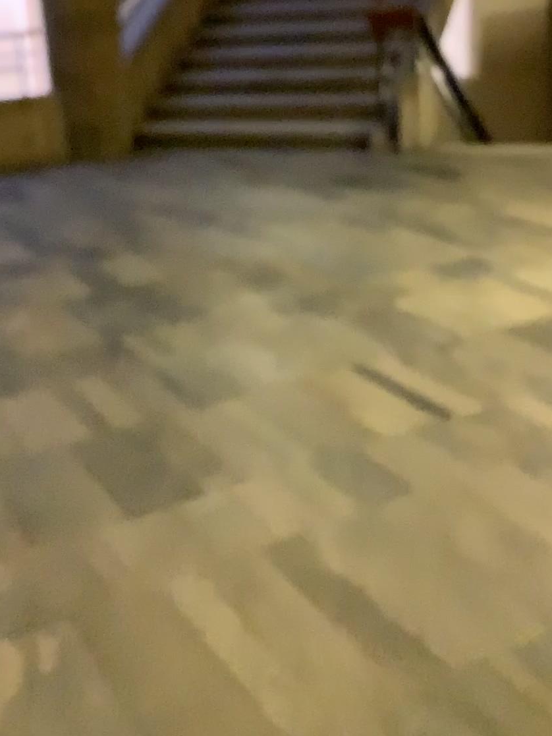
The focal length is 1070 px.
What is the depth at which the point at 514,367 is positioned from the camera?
351 centimetres

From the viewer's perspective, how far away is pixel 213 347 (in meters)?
3.80

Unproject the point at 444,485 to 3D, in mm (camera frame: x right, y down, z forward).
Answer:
(434, 299, 2806)

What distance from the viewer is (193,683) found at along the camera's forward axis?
7.00 feet

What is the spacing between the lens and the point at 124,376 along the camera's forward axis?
359 cm

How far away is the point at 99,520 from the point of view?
274 cm

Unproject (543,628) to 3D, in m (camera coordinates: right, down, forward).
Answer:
(0.54, 0.52, 2.23)

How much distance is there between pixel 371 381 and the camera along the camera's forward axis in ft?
11.3

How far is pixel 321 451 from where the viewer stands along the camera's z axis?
3.02 meters

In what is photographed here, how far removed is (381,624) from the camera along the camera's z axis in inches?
89.8

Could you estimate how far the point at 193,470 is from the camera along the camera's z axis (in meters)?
2.95

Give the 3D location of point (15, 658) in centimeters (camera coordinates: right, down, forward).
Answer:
(-52, 58, 222)
